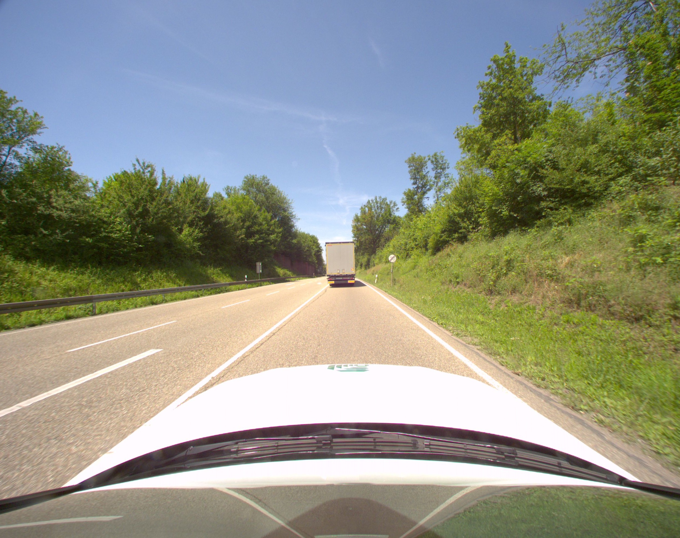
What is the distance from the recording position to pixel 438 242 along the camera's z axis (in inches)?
733

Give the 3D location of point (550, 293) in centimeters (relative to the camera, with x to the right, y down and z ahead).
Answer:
(516, 65, 639)

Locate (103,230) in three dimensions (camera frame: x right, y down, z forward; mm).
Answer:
(-14336, -2177, 15112)

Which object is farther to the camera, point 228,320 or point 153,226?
point 153,226

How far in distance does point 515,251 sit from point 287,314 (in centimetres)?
830

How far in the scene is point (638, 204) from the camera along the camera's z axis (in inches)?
254

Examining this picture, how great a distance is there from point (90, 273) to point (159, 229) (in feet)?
19.0

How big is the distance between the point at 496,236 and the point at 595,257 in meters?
5.71

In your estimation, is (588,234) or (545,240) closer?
(588,234)

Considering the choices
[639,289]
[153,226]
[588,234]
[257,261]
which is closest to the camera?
[639,289]

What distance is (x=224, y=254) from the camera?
2960 cm

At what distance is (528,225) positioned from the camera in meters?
10.4

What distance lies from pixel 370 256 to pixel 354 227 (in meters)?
8.83

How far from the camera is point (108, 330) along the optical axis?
290 inches

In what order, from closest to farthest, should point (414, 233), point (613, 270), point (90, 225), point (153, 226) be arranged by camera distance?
1. point (613, 270)
2. point (90, 225)
3. point (153, 226)
4. point (414, 233)

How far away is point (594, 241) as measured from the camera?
689 centimetres

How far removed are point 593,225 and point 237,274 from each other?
3052 cm

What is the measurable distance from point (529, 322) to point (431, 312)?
2908 millimetres

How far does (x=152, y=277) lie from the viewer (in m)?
16.8

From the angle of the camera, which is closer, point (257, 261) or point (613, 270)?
point (613, 270)

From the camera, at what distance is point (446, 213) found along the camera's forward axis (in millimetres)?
16747

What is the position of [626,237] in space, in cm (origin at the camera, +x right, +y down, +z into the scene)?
(671, -70, 605)

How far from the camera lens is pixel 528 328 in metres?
5.73
